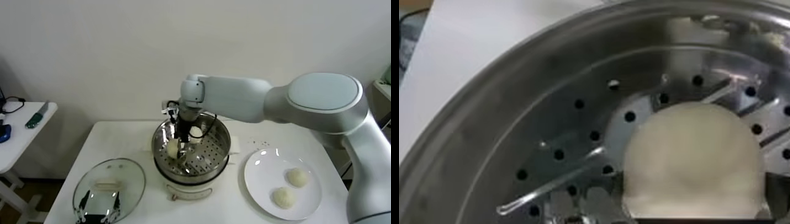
the perforated tray near column 560, row 178 ↔ pixel column 636, row 20 distance:
11cm
pixel column 594, row 207 ↔ pixel column 497, row 198 distance:
11cm
pixel column 462, row 193 ↔ pixel column 495, row 81 distance:
8cm
pixel column 474, row 197 ↔ pixel column 426, row 2 distance:
116cm
distance camera to the perforated tray near column 560, row 178:
26cm
pixel column 594, row 207 vs pixel column 495, row 81 nearer:
pixel column 594, row 207
pixel column 474, row 197 camera depth:
26cm
